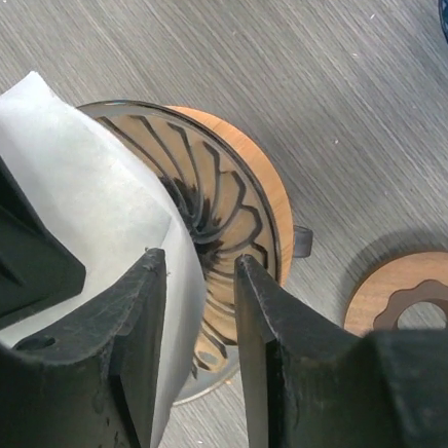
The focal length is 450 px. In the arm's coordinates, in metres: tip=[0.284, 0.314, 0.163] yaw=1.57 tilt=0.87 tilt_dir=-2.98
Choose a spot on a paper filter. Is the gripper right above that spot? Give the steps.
Paper filter: pixel (85, 179)
Going straight down, the gripper lands at: (209, 255)
Error right in the picture ~ -0.042 m
Error up in the picture ~ 0.029 m
Picture right, in the arm's axes = (cos(yaw), sin(yaw)) = (cos(1.57), sin(1.57)) = (0.001, 1.000)
Picture up, in the arm's axes = (-sin(yaw), cos(yaw)) = (-1.000, 0.001)
Move = error right * picture right + error up * picture up = -0.042 * (0.001, 1.000) + 0.029 * (-1.000, 0.001) = (-0.029, -0.042) m
Goal = tip + move = (0.284, 0.314) + (-0.029, -0.042) = (0.255, 0.272) m
Distance to move = sqrt((-0.029)**2 + (-0.042)**2) = 0.051 m
Lined up (within 0.02 m)? 0.051 >= 0.02, so no
